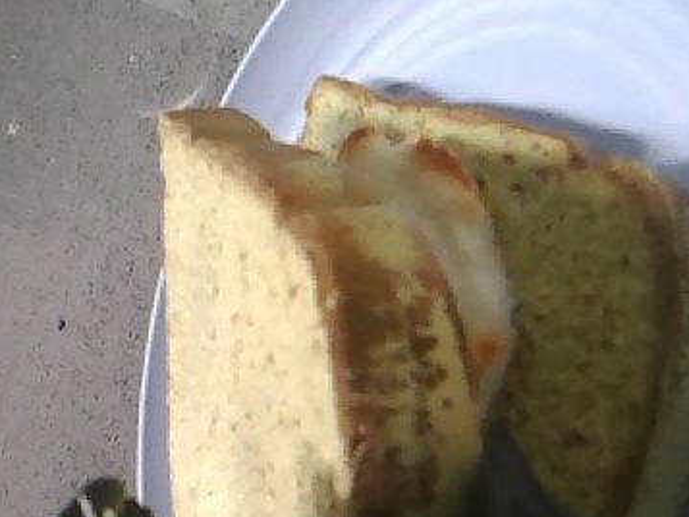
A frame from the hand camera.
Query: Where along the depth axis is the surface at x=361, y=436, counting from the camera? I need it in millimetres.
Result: Roughly 104 mm
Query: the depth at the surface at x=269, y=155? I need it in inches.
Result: Roughly 5.7 in
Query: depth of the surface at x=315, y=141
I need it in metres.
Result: Roughly 0.252 m
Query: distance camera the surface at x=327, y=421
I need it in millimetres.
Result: Roughly 107 mm
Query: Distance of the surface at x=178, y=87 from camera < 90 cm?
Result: Yes
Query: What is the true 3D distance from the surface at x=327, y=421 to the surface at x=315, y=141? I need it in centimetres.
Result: Roughly 15.3 cm
